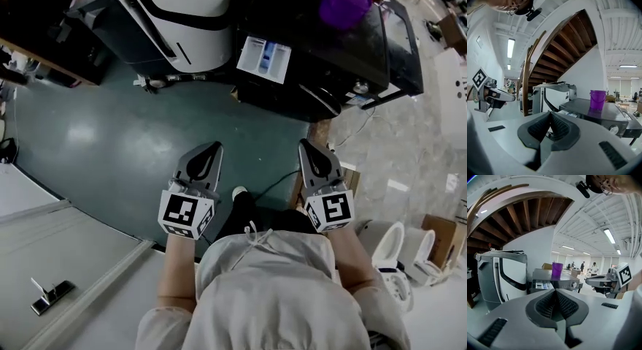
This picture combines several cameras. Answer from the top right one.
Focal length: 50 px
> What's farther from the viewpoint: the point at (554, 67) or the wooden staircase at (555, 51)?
The point at (554, 67)
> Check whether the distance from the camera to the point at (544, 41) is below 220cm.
Yes
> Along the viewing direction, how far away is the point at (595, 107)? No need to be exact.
0.41m
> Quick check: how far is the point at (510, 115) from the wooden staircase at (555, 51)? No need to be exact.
2.44m
